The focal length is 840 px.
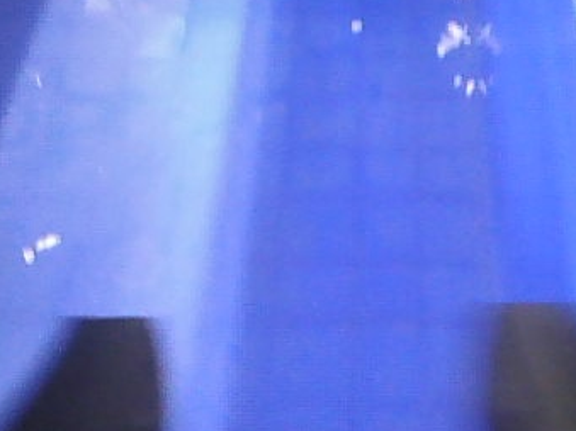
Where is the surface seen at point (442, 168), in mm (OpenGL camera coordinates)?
(72, 22, -388)

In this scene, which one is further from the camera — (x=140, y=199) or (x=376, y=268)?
(x=140, y=199)

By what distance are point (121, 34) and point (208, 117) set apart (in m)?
0.082

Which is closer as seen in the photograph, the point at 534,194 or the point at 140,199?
the point at 534,194

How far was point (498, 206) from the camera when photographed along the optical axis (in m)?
0.373

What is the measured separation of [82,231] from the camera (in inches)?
15.35

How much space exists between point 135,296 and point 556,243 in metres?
0.185

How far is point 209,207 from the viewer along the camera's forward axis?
0.390 m

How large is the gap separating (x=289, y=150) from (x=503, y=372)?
0.305m

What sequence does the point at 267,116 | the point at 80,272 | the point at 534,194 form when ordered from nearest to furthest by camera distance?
1. the point at 534,194
2. the point at 80,272
3. the point at 267,116

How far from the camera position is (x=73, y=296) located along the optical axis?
372mm

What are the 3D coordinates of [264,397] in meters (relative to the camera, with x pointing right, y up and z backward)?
(-0.009, -0.071, -0.339)

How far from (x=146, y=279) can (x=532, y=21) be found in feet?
0.641

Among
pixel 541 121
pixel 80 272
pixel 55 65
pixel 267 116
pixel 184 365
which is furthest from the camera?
pixel 55 65

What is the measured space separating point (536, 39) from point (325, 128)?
14.6 cm

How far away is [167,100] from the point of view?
428 millimetres

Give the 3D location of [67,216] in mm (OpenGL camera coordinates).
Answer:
(-103, 0, -395)

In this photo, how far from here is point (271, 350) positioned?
0.349m

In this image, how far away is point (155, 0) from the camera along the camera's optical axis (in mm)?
470

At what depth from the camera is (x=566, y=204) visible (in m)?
0.242

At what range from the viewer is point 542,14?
0.264 m

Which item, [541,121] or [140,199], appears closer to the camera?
[541,121]

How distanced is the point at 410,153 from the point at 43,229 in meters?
0.174
